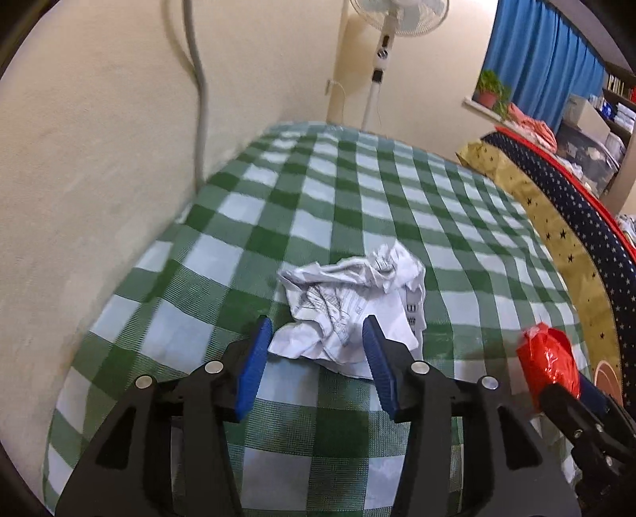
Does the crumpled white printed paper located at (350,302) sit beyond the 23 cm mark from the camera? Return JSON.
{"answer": false}
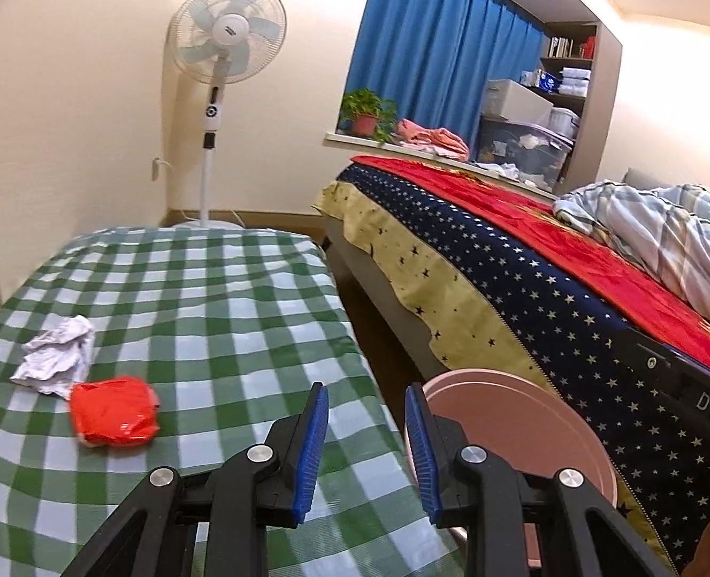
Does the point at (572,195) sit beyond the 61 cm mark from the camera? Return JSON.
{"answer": true}
